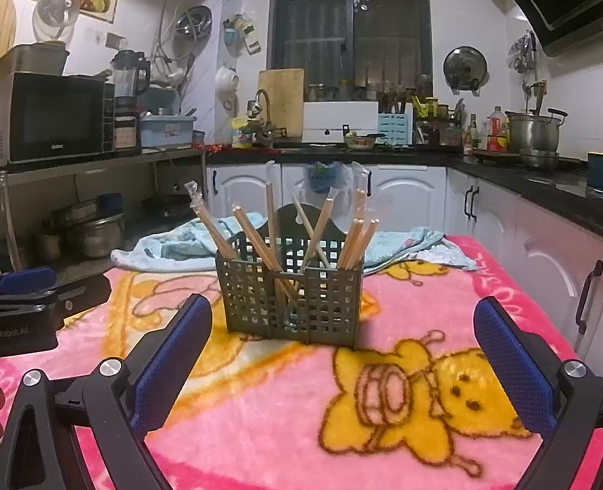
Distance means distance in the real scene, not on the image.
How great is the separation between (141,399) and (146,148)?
1450 mm

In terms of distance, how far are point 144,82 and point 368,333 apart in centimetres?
130.6

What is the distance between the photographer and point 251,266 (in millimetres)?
385

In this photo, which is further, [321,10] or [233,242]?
[321,10]

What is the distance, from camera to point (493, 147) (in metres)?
1.430

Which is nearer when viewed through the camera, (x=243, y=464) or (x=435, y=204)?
(x=243, y=464)

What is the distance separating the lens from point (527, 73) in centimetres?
133.1

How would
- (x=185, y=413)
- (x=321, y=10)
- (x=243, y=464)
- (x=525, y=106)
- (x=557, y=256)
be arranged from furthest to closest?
1. (x=321, y=10)
2. (x=525, y=106)
3. (x=557, y=256)
4. (x=185, y=413)
5. (x=243, y=464)

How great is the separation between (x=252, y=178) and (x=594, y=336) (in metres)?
1.575

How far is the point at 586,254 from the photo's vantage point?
0.373m

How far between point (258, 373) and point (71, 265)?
39.41 inches

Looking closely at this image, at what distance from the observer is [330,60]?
2.020 metres

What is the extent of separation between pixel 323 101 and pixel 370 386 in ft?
6.595

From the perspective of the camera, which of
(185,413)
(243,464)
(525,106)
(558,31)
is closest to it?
(243,464)

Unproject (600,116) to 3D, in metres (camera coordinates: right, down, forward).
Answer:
(1.143, -0.467, 0.772)

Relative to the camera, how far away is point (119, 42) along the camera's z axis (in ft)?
4.093

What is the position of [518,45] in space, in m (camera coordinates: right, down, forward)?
(1.289, -1.190, 1.358)

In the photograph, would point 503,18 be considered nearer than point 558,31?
No

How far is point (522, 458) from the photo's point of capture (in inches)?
7.19

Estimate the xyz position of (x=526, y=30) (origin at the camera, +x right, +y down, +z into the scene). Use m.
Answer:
(1.294, -1.237, 1.242)

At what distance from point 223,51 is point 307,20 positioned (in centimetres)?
70.4

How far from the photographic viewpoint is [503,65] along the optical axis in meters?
1.570

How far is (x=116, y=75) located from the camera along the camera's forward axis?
105.5 cm
